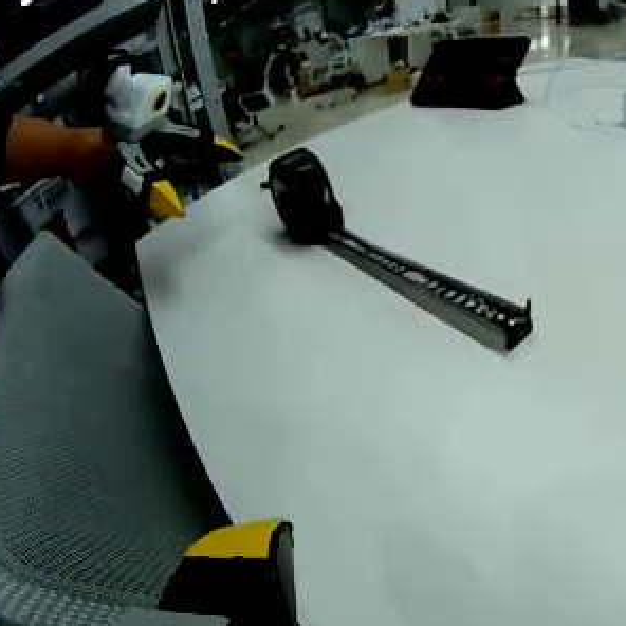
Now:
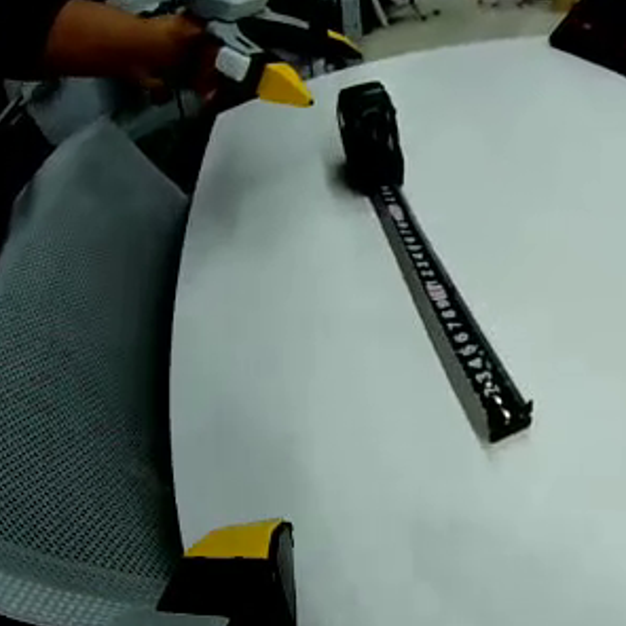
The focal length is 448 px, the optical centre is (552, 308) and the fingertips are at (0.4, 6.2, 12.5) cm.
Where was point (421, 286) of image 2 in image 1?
[399, 278]
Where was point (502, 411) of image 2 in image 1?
[506, 322]
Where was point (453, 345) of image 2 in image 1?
[447, 302]
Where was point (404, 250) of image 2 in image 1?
[371, 263]
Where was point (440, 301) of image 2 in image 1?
[421, 280]
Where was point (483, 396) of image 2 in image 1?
[488, 319]
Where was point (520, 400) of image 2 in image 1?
[518, 308]
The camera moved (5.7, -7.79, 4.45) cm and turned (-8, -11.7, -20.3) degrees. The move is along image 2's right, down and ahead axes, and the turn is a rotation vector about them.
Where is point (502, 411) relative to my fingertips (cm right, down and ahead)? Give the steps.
Same point in image 1: (506, 322)
Lens distortion: small
Without the rotation = (506, 322) rotated by (8, 11.7, 20.3) degrees = (605, 260)
Disparity in y = 260 - 411 = -151 px
Pixels from centre = 260 - 308 = -48 px
Depth = (focal length * move down - pixels from centre * move ahead) / disparity = (448 * (-7.79) - (-48) * 4.45) / (-151) = (-3489.92 - (-213.6)) / (-151) = -3276.32 / (-151) = 21.7 cm
Right of the camera = (x - centre x) * depth / focal length = (502 - 552) * 21.7 / 448 = -2.4 cm
Down from the camera = (y - centre y) * depth / focal length = (411 - 308) * 21.7 / 448 = 5.0 cm
From the fingertips = (right, down, depth) - fingertips = (-2.4, 5.0, 21.7) - (0.4, 6.2, 12.5) = (-2.8, -1.2, 9.2) cm
Would closing now pinch that exact spot? no
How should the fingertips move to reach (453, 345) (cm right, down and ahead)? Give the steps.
Same point in image 1: (447, 302)
Lens distortion: small
Without the rotation = (447, 302) rotated by (8, 11.7, 20.3) degrees = (557, 221)
Disparity in y = 221 - 345 = -124 px
Pixels from centre = 221 - 308 = -87 px
Depth = (focal length * move down - pixels from centre * move ahead) / disparity = (448 * (-7.79) - (-87) * 4.45) / (-124) = (-3489.92 - (-387.15)) / (-124) = -3102.77 / (-124) = 25.0 cm
Right of the camera = (x - centre x) * depth / focal length = (453 - 552) * 25.0 / 448 = -5.5 cm
Down from the camera = (y - centre y) * depth / focal length = (345 - 308) * 25.0 / 448 = 2.1 cm
From the fingertips = (right, down, depth) - fingertips = (-5.5, 2.1, 25.0) - (0.4, 6.2, 12.5) = (-5.9, -4.1, 12.5) cm
Would closing now pinch that exact spot? no
